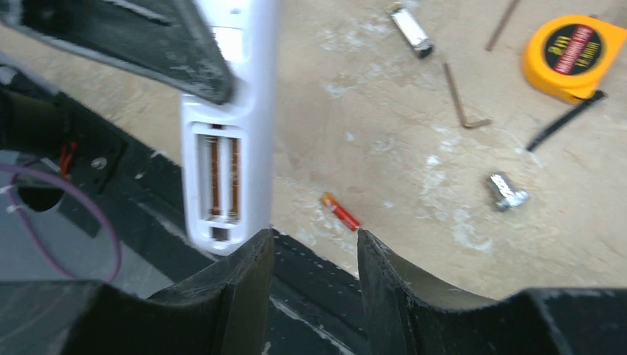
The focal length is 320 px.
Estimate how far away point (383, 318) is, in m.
0.086
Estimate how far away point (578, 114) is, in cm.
25.0
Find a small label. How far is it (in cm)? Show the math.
Position in the image: (573, 47)
Endpoints: (573, 24), (573, 75)
Span in pixels = 75 − 24 = 51 px
Actual span ≈ 3.9 cm
Distance from the camera = focal length × actual span ÷ span in pixels = 320 × 3.9 ÷ 51 = 24.5 cm
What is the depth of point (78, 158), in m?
0.371
